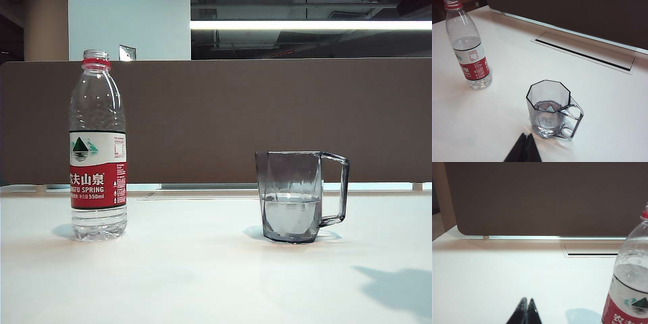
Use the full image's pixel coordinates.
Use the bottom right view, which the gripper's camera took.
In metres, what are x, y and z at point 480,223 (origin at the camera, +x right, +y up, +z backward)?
(-0.240, 0.079, -0.588)

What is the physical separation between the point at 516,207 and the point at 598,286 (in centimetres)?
38.3

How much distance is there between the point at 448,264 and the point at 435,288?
0.358 ft

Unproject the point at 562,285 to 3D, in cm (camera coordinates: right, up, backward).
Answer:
(5.0, -10.5, -37.8)

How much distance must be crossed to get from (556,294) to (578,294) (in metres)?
0.051

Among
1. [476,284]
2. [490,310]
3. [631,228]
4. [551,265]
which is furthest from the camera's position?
[631,228]

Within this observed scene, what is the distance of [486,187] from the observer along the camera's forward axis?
525 mm

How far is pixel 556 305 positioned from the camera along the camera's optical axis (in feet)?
1.056

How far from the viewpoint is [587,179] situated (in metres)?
0.527

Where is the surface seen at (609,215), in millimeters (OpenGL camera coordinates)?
(259, 109, -599)

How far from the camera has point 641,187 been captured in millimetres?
550

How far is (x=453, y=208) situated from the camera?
0.556 m

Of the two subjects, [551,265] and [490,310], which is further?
[551,265]

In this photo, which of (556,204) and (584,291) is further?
(556,204)

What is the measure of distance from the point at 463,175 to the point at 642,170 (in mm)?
602

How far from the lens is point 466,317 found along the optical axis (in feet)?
0.949

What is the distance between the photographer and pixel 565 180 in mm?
527

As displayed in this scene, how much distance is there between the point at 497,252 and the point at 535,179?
280 mm

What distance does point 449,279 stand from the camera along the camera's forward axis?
1.286 feet

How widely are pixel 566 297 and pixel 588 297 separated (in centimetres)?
5.0

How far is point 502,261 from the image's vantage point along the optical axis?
47.6 centimetres

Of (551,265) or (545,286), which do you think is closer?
(545,286)

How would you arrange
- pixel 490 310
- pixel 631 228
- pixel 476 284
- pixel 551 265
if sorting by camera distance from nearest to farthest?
pixel 490 310
pixel 476 284
pixel 551 265
pixel 631 228
